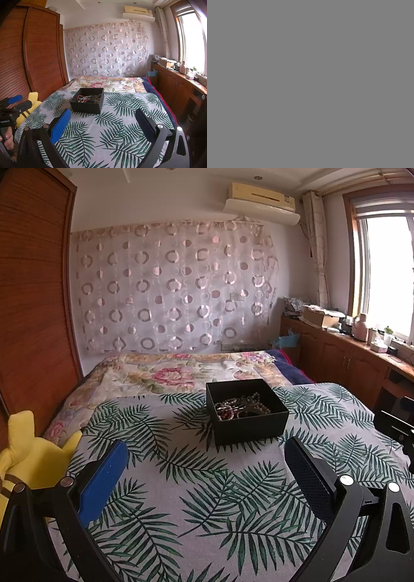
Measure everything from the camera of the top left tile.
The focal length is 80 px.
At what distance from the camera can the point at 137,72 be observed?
204.9 cm

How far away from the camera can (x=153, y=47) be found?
1686 mm

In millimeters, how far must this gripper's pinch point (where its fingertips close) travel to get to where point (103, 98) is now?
287

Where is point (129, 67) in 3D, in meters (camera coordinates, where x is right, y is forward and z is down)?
(0.731, 2.033, -0.541)

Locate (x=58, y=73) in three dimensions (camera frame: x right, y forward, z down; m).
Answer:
(-0.780, 1.227, -0.234)

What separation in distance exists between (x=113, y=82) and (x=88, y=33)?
5.122 feet

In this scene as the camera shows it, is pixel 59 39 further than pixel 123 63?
No

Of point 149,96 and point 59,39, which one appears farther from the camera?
point 59,39

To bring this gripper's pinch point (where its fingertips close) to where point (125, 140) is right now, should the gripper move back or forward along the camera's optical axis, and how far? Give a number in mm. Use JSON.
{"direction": "forward", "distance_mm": 68}

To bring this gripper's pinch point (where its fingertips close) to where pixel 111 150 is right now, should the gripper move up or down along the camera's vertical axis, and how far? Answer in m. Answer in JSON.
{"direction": "down", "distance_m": 0.141}

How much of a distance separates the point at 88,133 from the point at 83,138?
0.03 m

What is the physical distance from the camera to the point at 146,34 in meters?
1.56

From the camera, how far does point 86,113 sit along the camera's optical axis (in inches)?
12.68

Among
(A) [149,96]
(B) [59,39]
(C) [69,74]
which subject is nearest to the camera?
(A) [149,96]

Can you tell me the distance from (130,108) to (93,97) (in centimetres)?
18.0

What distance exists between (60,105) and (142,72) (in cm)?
217.2

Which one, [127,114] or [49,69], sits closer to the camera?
[127,114]

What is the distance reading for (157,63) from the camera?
159.5 centimetres

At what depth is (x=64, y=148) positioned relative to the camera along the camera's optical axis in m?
0.17

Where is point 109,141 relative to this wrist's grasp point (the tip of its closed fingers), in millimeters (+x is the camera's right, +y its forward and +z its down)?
(17, 72, 127)

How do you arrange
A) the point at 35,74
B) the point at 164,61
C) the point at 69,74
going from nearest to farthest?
1. the point at 35,74
2. the point at 164,61
3. the point at 69,74

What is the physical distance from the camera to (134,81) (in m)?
1.30

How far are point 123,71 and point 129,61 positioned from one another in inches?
12.79

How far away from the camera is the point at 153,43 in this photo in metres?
1.63

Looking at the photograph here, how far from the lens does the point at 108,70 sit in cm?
217.2

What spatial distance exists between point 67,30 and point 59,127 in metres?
2.64

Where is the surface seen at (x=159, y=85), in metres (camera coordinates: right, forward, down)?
(1.297, 1.499, -0.042)
